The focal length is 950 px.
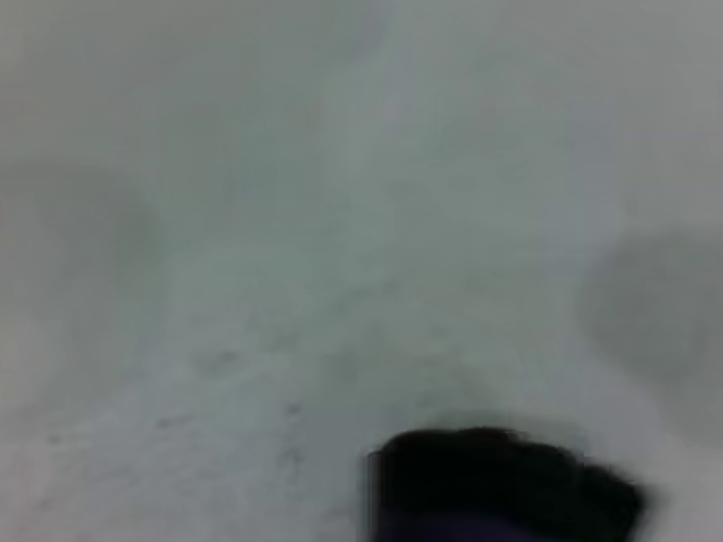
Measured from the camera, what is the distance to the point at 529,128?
26.1 cm

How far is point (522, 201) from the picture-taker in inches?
10.11

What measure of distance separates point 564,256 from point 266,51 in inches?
3.82

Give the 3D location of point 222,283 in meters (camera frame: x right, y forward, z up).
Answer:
(-0.036, 0.246, -0.003)

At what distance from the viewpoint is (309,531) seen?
9.19 inches

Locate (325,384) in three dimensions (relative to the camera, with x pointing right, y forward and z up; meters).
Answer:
(-0.009, 0.244, -0.029)

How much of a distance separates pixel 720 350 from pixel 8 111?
0.646 feet

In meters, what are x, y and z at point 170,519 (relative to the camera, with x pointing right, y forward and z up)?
(-0.047, 0.231, -0.060)

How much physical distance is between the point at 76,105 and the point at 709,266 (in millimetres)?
173

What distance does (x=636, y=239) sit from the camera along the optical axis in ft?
0.84

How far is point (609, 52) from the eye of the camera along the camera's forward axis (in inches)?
10.53

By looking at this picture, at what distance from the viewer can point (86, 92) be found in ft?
0.84

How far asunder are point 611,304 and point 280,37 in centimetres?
11.4

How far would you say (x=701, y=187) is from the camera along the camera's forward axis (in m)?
0.26

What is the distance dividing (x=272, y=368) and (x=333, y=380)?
0.02 metres

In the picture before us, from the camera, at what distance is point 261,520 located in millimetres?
233

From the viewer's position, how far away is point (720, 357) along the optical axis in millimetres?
254

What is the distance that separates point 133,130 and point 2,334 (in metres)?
0.06
